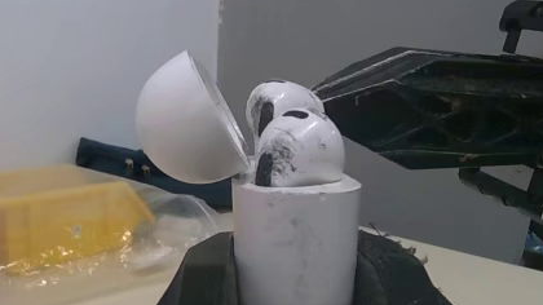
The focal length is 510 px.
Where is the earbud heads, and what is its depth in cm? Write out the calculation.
Pixel: (288, 127)
Endpoints: (256, 147), (343, 147)
Size in pixels = 343 - 256 = 87 px
Physical size ≈ 1.4 cm
Depth = focal length * physical size / size in pixels = 510 * 1.4 / 87 = 8.2 cm
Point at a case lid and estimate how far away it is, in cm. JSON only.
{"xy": [189, 119], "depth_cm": 8.3}
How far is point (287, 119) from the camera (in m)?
0.080
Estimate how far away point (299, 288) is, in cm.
7.8
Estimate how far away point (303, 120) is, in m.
0.079
